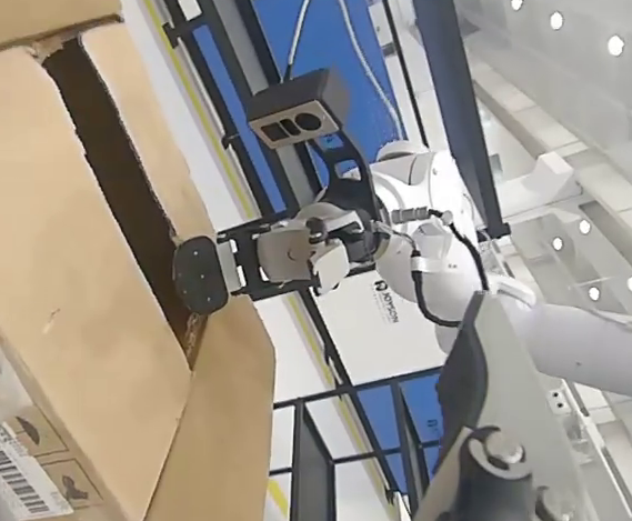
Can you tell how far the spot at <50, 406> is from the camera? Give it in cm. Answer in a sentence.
Seen from the camera, the spot at <50, 406> lies at a depth of 21.5 cm.

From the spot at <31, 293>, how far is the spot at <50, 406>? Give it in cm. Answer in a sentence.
Going straight from the spot at <31, 293> to the spot at <50, 406> covers 5.1 cm.

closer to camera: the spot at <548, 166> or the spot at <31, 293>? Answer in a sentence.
The spot at <548, 166> and the spot at <31, 293> differ in depth, and the closer of them is the spot at <31, 293>.

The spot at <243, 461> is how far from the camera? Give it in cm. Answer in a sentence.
The distance from the camera to the spot at <243, 461> is 39.0 cm.

